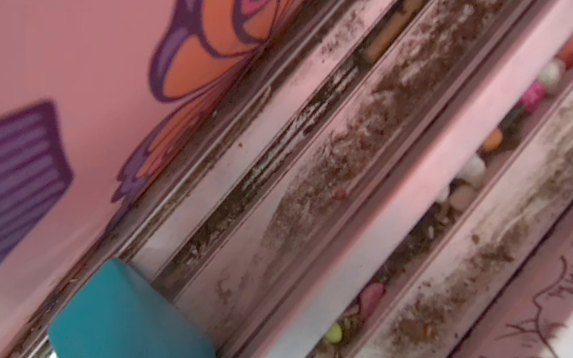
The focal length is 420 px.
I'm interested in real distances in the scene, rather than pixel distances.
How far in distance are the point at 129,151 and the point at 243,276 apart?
0.146ft

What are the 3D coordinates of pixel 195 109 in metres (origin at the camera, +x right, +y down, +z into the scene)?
(-0.022, -0.015, 0.100)

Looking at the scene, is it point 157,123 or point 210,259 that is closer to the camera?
point 157,123

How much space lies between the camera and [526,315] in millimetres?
97

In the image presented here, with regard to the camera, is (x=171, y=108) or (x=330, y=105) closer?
(x=171, y=108)

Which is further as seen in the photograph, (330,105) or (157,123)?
(330,105)

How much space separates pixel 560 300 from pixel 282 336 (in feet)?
0.22

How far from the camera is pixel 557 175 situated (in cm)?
10.2

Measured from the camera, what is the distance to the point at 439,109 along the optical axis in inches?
4.38

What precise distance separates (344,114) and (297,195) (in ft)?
0.08

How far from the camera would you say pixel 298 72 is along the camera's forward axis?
116 mm

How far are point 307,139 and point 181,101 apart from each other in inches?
1.50

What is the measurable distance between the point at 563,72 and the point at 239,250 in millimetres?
95

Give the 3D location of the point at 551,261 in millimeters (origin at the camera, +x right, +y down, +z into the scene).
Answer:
(63, 19, 99)

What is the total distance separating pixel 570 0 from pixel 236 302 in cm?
11.4

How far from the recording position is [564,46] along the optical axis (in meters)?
0.11

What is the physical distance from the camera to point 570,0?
0.11m

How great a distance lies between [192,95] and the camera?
9.2cm

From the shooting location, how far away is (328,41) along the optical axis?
116 mm

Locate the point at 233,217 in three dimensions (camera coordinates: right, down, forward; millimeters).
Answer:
(-15, 10, 113)

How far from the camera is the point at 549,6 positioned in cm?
10.9
